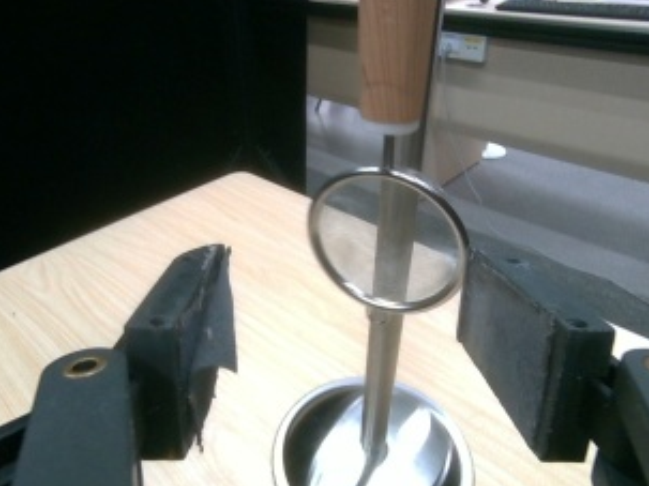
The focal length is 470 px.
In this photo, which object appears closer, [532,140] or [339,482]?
[339,482]

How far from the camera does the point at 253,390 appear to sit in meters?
0.396

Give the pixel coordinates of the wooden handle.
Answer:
(399, 54)

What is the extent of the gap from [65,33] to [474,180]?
1799 millimetres

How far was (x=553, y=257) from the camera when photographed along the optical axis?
1.710 metres

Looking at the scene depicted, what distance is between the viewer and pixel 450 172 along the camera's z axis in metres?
2.098

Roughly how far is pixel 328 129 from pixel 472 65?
2.708 ft

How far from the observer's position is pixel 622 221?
1.906 metres

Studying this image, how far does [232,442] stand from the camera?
35.5cm

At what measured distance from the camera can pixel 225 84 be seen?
1191mm

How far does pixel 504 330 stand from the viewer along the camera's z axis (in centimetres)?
8.7

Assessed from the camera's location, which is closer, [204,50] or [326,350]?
[326,350]

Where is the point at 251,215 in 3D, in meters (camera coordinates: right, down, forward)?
(-0.101, -0.038, 0.635)

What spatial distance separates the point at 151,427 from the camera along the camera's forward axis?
71mm

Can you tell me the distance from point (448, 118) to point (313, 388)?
158.1 cm

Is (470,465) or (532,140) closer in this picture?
(470,465)

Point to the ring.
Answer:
(388, 238)

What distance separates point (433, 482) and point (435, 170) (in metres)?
1.776

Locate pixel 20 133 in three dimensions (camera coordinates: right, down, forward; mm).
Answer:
(-547, -197, 805)
